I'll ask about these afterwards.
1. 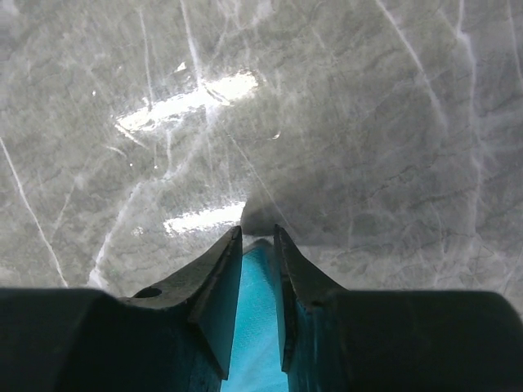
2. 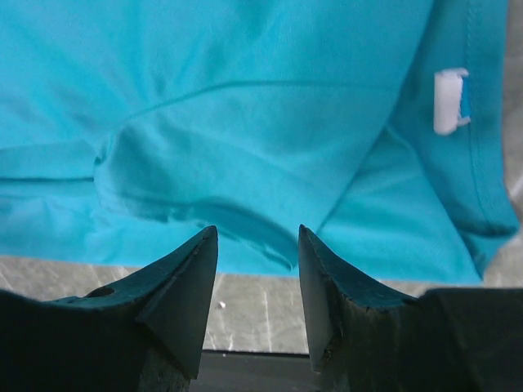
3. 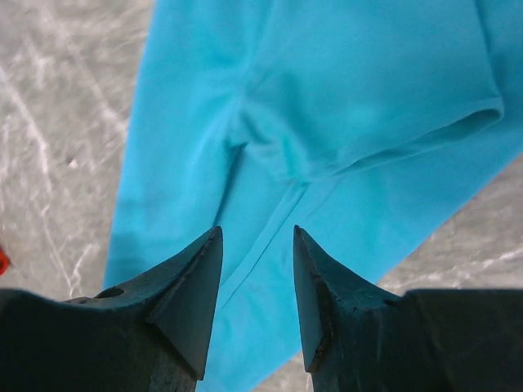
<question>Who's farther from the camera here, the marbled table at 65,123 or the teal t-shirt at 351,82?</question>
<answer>The marbled table</answer>
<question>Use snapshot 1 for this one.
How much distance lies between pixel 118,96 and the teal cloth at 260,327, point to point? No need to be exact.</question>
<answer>~0.13 meters</answer>
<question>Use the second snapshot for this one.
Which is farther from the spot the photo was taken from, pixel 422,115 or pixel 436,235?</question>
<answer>Pixel 436,235</answer>
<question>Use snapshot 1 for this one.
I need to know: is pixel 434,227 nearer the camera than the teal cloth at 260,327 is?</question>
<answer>Yes</answer>
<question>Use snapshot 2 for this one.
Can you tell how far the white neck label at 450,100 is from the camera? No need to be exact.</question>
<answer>~0.15 meters</answer>
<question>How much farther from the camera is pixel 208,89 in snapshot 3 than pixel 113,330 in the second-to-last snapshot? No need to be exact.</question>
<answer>0.18 meters</answer>
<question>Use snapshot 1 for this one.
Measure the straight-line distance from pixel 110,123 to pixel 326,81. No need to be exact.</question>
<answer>~0.10 meters</answer>
